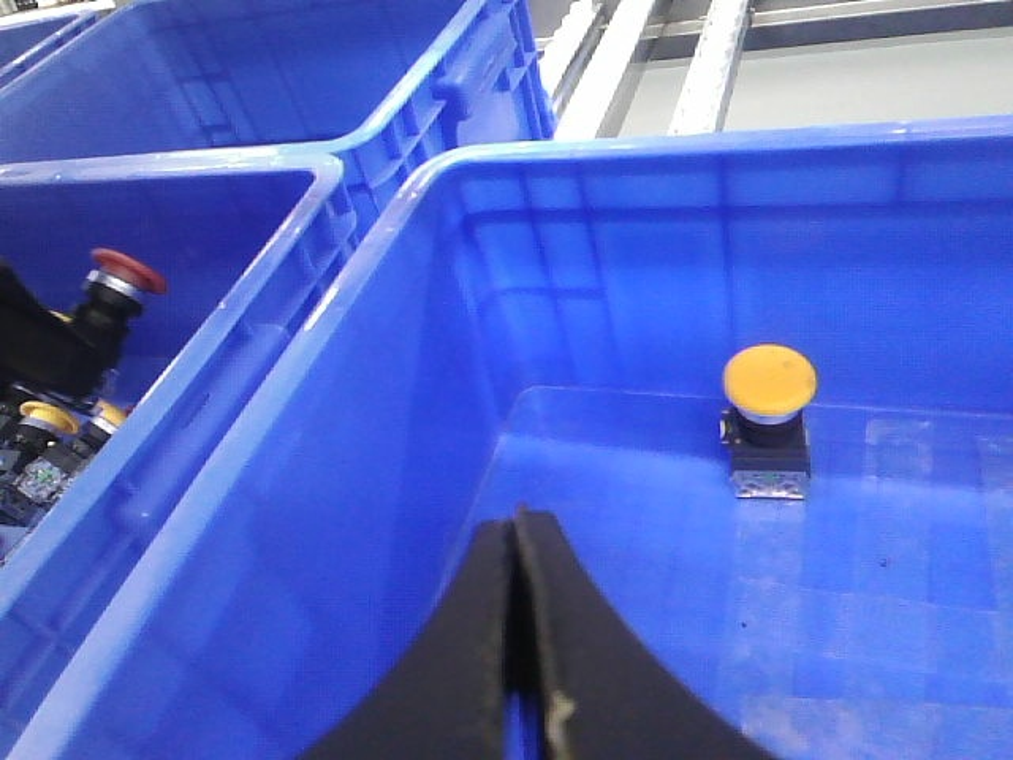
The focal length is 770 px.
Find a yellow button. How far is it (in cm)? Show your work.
Pixel: (768, 379)
Edges: (724, 380), (815, 380)
Size in the image = 815 − 724 = 91 px
Physical size ≈ 3.6 cm
Depth = focal length × physical size ÷ size in the image = 770 × 3.6 ÷ 91 = 30.5 cm
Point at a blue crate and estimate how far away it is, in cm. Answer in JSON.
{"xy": [247, 238], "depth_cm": 44.1}
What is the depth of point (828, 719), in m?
0.300
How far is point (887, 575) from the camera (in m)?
0.333
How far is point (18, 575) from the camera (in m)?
0.258
